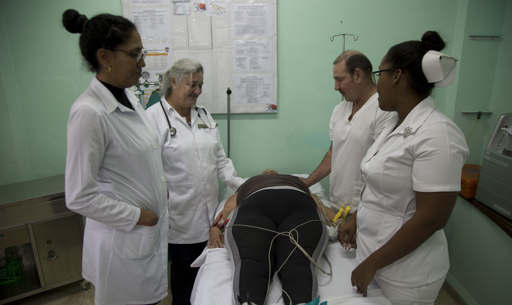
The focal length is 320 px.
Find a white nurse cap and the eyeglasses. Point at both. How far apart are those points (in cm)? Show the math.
White nurse cap: at (439, 68), depth ≈ 96.4 cm
Eyeglasses: at (133, 54), depth ≈ 114.9 cm
Offset in the image plane ≈ 98.7 cm
Depth offset = 114.9 - 96.4 = 18.5 cm
Distance = √(offset in the image plane² + depth offset²) = √(98.7² + 18.5²) = 100.4 cm
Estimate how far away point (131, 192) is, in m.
1.192
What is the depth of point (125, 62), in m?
1.136
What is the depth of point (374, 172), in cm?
110.5
